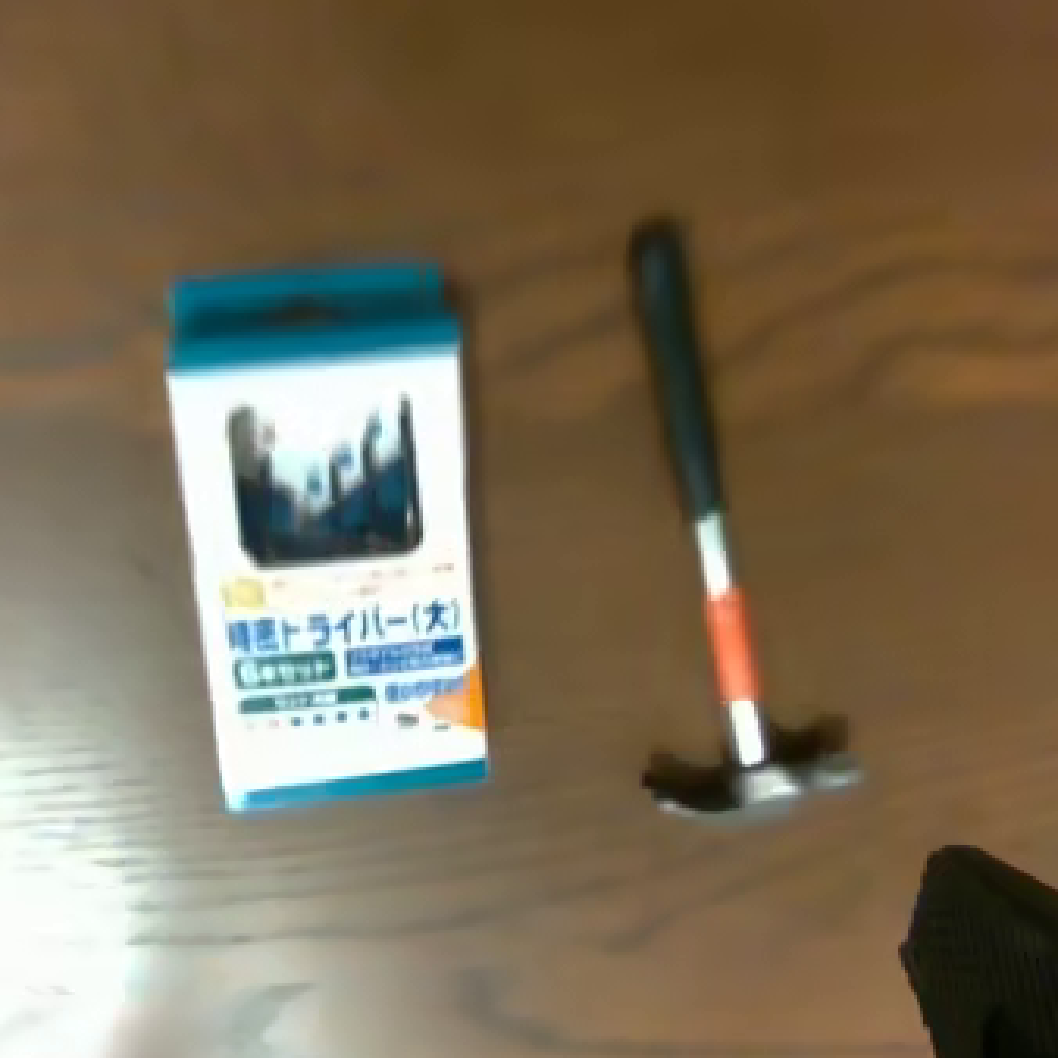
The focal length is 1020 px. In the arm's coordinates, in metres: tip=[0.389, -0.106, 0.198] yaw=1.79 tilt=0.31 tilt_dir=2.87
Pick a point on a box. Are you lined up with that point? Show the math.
Box: at (317, 411)
Spot straight below the gripper: (319, 579)
Error right in the picture ≈ 0.000 m
Error up in the picture ≈ 0.045 m
Picture right, in the arm's axes = (cos(yaw), sin(yaw)) = (cos(1.79), sin(1.79)) = (-0.217, 0.976)
Picture up, in the arm's axes = (-sin(yaw), cos(yaw)) = (-0.976, -0.217)
Move = error right × picture right + error up × picture up = 0.000 × (-0.217, 0.976) + 0.045 × (-0.976, -0.217) = (-0.044, -0.010) m
Goal = tip + move = (0.389, -0.106) + (-0.044, -0.010) = (0.345, -0.116) m
Length of the move = √((-0.044)² + (-0.010)²) = 0.045 m
Lined up (within 0.02 m)? 0.045 ≥ 0.02, so no
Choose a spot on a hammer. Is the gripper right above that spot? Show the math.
Hammer: at (777, 765)
Spot straight below the gripper: (319, 579)
Error right in the picture ≈ 0.149 m
Error up in the picture ≈ -0.068 m
Picture right, in the arm's axes = (cos(yaw), sin(yaw)) = (cos(1.79), sin(1.79)) = (-0.217, 0.976)
Picture up, in the arm's axes = (-sin(yaw), cos(yaw)) = (-0.976, -0.217)
Move = error right × picture right + error up × picture up = 0.149 × (-0.217, 0.976) + (-0.068) × (-0.976, -0.217) = (0.034, 0.160) m
Goal = tip + move = (0.389, -0.106) + (0.034, 0.160) = (0.423, 0.054) m
Length of the move = √(0.034² + 0.160²) = 0.164 m
Lined up (within 0.02 m)? 0.164 ≥ 0.02, so no
